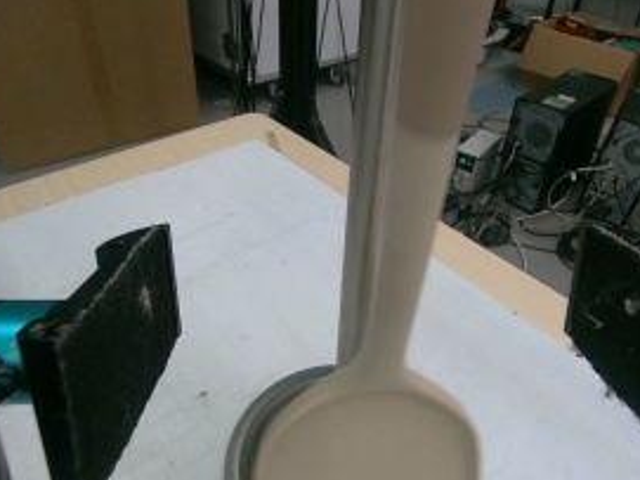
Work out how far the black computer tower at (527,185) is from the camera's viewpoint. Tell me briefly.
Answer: Around 164.1 centimetres.
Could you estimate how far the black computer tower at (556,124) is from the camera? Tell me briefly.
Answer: 150.2 centimetres.
